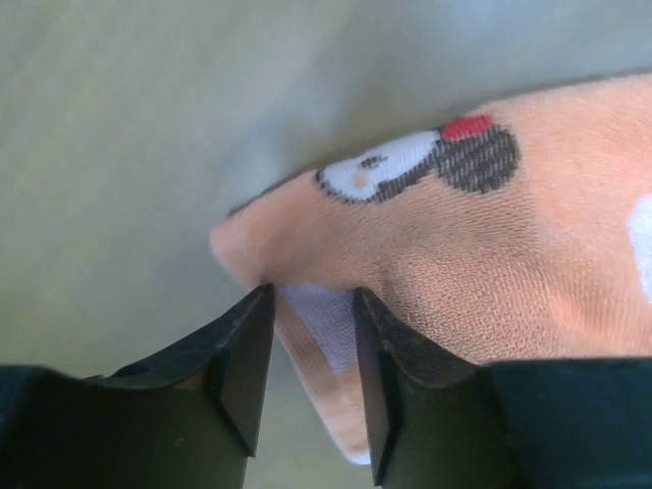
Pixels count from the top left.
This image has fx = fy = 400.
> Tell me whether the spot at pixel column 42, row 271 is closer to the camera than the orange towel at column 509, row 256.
No.
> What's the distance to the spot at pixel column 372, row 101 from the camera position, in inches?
5 in.
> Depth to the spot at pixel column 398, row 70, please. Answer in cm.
13 cm.
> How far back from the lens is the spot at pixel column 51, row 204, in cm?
16 cm.
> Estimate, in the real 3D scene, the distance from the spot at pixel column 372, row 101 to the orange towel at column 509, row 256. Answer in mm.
71 mm.
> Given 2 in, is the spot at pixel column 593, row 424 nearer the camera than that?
Yes.
